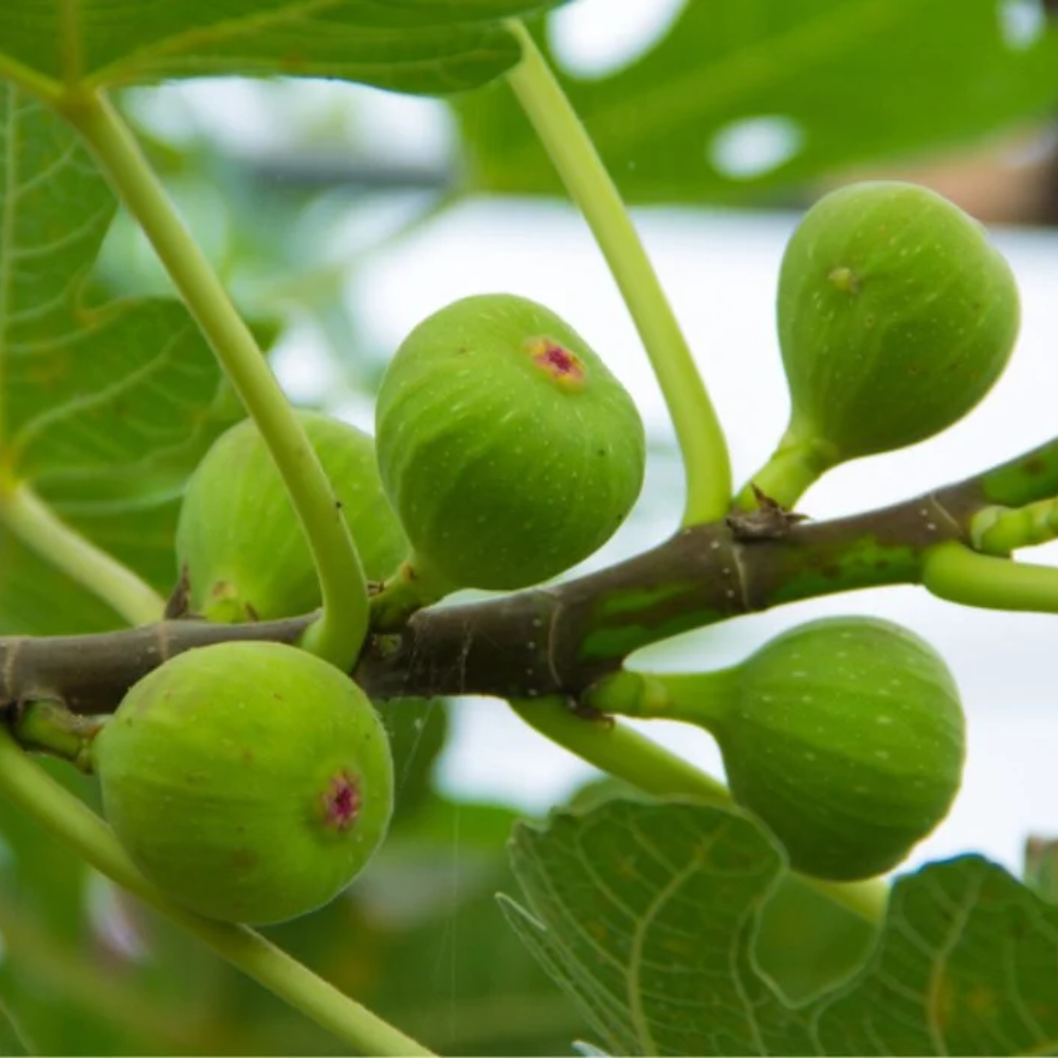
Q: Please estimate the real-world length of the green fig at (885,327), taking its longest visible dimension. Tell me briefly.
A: Maybe 5 cm.
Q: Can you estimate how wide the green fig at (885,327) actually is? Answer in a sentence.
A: It's about 3 cm across.
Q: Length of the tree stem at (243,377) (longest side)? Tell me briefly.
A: Somewhere around 8 cm.
